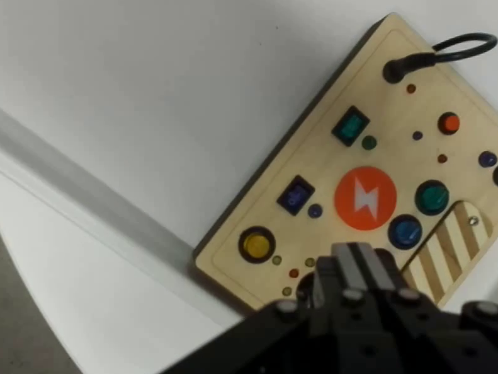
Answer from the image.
Before I do anything, I need to know how wide the orange round button located at x=367, y=189 is.
(A) 3.9 centimeters (B) 2.5 centimeters (C) 6.0 centimeters
(A) 3.9 centimeters
How far off is the orange round button located at x=367, y=189 from the tan wooden board located at x=311, y=156?
(A) 2.2 centimeters (B) 4.0 centimeters
(B) 4.0 centimeters
In this picture, how far from the camera is the tan wooden board located at x=311, y=156?
(A) 129.0 centimeters (B) 27.9 centimeters (C) 60.0 centimeters
(B) 27.9 centimeters
